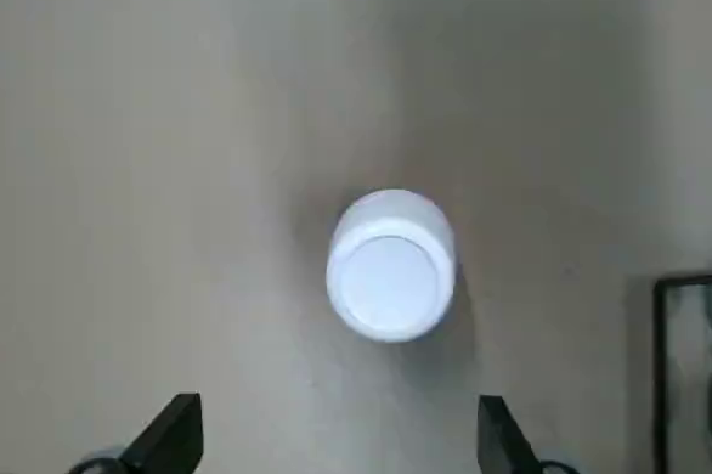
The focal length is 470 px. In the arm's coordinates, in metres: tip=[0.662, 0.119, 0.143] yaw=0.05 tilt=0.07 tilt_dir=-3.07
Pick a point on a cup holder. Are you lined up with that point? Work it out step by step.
Cup holder: at (661, 378)
Where the gripper would land: (373, 303)
Offset right in the image ≈ 0.177 m
Offset up in the image ≈ -0.046 m
Image right, in the arm's axes = (cos(yaw), sin(yaw)) = (cos(0.05), sin(0.05)) = (0.999, 0.050)
Image up, in the arm's axes = (-sin(yaw), cos(yaw)) = (-0.050, 0.999)
Move = offset right × image right + offset up × image up = 0.177 × (0.999, 0.050) + (-0.046) × (-0.050, 0.999) = (0.179, -0.037) m
Target = tip + move = (0.662, 0.119) + (0.179, -0.037) = (0.841, 0.082) m
Distance to move = √(0.179² + (-0.037)²) = 0.183 m
Lined up (within 0.02 m)? 0.183 ≥ 0.02, so no
